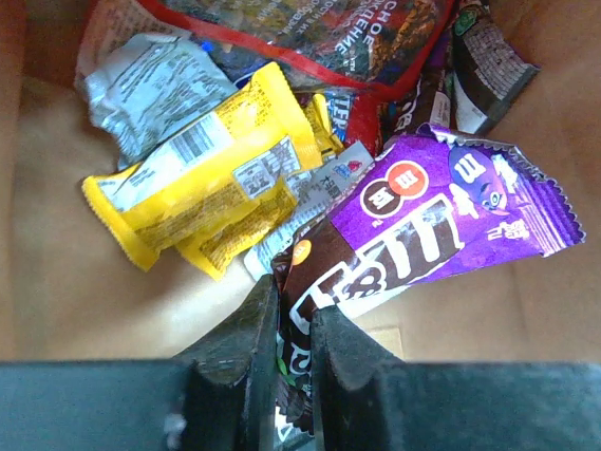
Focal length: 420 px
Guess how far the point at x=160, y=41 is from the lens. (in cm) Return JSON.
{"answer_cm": 21.3}
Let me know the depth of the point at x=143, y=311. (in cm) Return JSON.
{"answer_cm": 27.7}
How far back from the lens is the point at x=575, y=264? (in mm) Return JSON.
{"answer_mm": 167}
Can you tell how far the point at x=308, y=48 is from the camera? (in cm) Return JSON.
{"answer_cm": 22.7}
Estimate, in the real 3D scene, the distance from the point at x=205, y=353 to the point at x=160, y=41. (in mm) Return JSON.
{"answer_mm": 186}
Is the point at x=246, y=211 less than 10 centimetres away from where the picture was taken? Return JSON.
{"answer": false}
